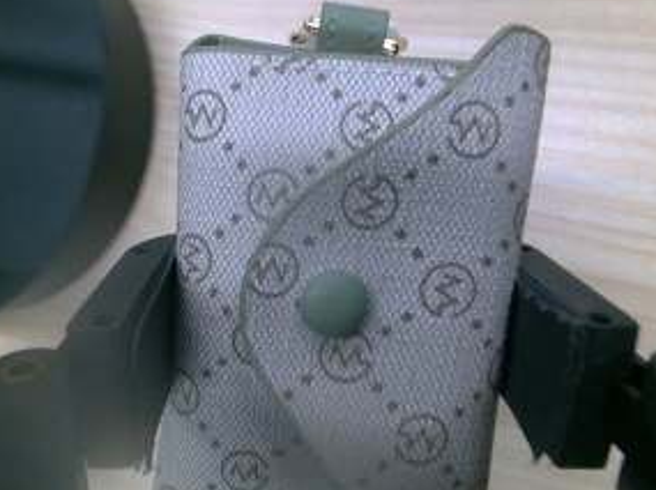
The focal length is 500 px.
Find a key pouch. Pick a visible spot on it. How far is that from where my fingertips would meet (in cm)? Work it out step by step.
Where the fingertips would meet: at (319, 268), depth ≈ 11.2 cm
Key pouch: at (357, 155), depth ≈ 6.4 cm
Ahead = object depth − fingertip depth = 6.4 − 11.2 = -4.8 cm
Right of the fingertips ≈ 0.1 cm
Down from the fingertips ≈ -1.7 cm
Distance = √(ahead² + right² + down²) = √((-4.8)² + 0.1² + (-1.7)²) = 5.1 cm
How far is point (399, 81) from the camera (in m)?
0.066
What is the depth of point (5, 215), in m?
0.184
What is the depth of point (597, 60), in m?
0.140
